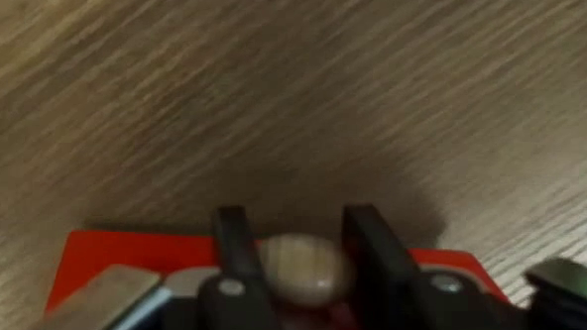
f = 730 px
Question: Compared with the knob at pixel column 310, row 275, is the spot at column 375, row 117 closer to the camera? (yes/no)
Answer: No.

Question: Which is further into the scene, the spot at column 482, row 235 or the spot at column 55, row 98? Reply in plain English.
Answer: Looks like the spot at column 482, row 235.

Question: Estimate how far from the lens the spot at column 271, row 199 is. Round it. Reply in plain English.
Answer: I'd estimate 21 centimeters.

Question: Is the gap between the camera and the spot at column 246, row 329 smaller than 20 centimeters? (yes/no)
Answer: Yes.

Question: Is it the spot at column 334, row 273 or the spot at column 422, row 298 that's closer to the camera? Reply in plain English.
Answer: The spot at column 422, row 298 is nearer the lens.

